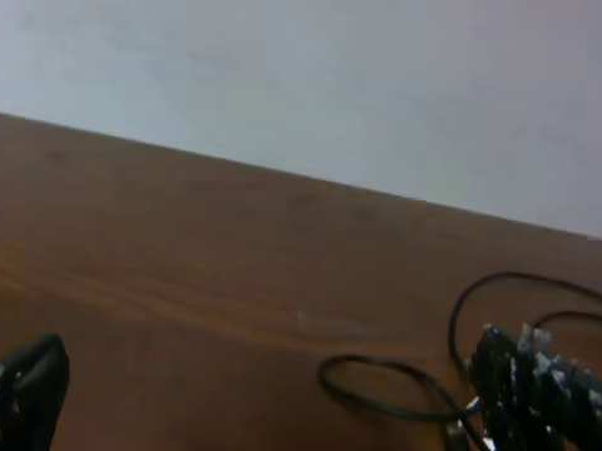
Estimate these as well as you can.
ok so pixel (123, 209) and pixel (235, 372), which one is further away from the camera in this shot pixel (123, 209)
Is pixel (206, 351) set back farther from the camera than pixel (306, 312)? no
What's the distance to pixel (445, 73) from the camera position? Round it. 55 cm
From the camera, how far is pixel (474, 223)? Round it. 60 cm
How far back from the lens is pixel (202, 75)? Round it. 56 cm
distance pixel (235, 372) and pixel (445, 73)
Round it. 46 cm
